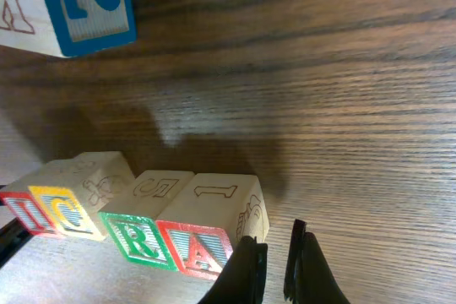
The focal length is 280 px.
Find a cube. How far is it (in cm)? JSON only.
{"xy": [130, 214], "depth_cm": 10.5}
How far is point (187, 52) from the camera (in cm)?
9.5
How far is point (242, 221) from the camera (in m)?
0.100
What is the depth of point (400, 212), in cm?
9.8
